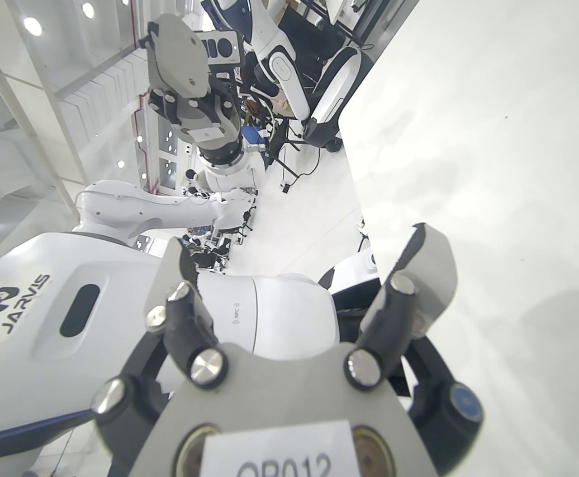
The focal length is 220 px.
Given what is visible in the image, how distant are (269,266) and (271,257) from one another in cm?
12.2

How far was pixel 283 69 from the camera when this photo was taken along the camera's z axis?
138.4 cm

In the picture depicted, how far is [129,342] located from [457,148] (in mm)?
511

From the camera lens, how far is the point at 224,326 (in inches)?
14.67

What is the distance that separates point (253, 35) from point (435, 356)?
175.5cm

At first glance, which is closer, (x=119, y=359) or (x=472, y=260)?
(x=472, y=260)

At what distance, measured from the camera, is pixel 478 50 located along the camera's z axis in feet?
0.794

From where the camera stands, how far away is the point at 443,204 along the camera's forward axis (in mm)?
234

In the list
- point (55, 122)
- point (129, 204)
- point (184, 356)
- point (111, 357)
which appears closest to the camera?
point (184, 356)

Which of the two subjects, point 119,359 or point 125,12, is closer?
point 119,359

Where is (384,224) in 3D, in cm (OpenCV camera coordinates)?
(13.6, -0.6, 29.9)

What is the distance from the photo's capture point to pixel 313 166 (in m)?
2.246

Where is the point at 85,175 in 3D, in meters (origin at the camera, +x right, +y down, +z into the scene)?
(-4.652, -1.198, 4.510)

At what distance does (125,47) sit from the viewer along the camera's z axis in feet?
13.943

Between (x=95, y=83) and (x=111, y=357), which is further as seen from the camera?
(x=95, y=83)

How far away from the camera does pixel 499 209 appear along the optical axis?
18.7cm

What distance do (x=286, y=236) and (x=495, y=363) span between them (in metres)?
2.393

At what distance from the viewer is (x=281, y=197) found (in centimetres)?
304.3

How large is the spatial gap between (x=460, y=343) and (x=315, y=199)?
192.2 centimetres

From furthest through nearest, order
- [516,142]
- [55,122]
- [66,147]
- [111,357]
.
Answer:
[66,147], [55,122], [111,357], [516,142]

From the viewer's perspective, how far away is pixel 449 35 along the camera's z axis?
283mm

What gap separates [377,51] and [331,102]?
618 mm

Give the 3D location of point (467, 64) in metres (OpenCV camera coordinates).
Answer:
(0.216, -0.202, 0.250)
